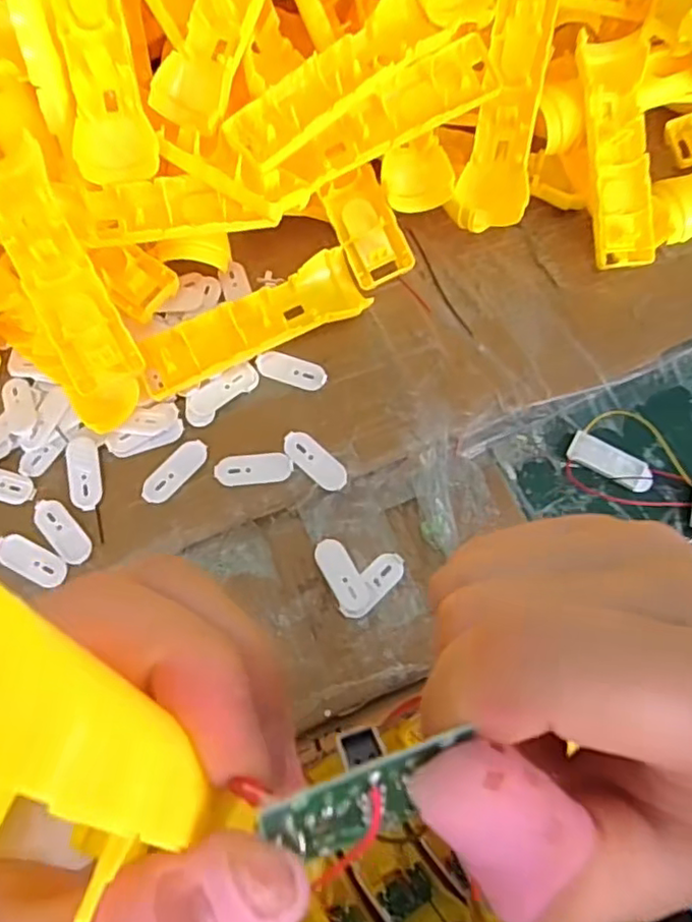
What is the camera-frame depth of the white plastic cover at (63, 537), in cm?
40.3
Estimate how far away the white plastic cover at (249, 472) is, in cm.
41.7
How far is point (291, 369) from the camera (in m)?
0.44
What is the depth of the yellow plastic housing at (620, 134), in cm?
45.7
